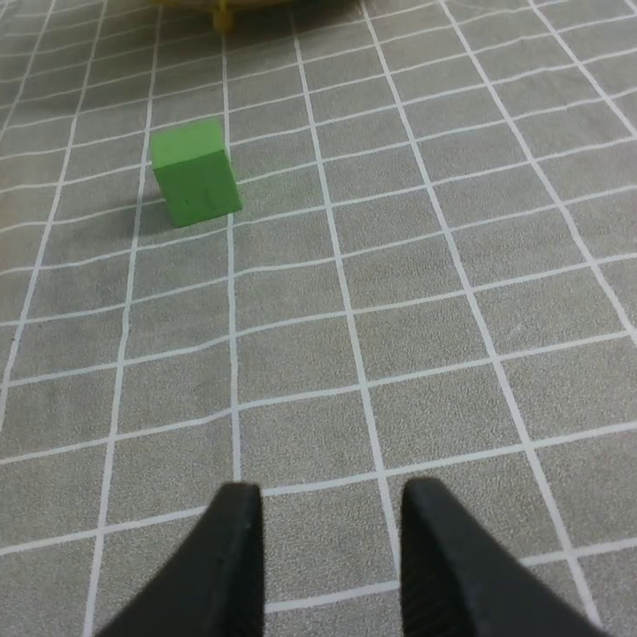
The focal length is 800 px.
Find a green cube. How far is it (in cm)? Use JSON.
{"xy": [194, 173], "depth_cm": 38.6}
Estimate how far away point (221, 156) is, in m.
0.382
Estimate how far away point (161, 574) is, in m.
0.089
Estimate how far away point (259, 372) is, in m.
0.314
